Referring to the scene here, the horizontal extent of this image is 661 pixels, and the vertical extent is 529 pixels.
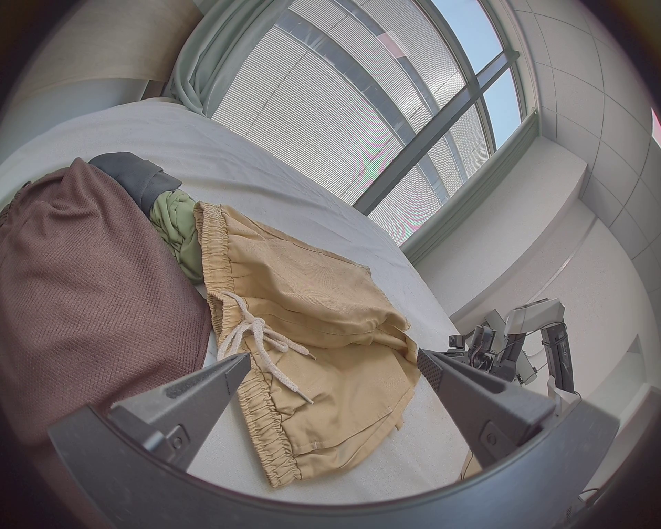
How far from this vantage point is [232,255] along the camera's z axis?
17.4 centimetres

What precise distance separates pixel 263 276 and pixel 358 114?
1.323 m

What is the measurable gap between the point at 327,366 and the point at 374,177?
1.513 meters

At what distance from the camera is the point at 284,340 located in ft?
0.606

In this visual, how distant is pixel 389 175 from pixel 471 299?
1.570m

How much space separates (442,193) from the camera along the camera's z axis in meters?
1.609

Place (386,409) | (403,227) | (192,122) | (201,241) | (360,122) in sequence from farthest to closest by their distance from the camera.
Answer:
1. (403,227)
2. (360,122)
3. (192,122)
4. (386,409)
5. (201,241)

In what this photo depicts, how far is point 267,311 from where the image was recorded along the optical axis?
0.186 m

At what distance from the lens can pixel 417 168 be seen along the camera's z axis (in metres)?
1.335

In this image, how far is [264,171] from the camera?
59.7cm

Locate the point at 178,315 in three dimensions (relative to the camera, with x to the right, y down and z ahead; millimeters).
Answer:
(-129, 44, 121)

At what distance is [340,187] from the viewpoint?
4.492 ft

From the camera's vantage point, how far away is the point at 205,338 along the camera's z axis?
0.440 feet

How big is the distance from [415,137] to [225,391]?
5.809ft

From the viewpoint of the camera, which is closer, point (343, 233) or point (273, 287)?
point (273, 287)

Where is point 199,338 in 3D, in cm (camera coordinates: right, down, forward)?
(-11.6, 6.6, 13.1)

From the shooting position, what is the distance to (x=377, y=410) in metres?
0.198

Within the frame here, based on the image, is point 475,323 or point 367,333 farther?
point 475,323

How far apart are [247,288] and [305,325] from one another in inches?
3.16

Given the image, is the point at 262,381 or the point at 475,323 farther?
the point at 475,323

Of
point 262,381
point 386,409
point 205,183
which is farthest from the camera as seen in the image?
point 205,183

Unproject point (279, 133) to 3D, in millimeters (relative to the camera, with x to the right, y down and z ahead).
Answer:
(-308, -810, 928)

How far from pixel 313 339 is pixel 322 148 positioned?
1.249 meters
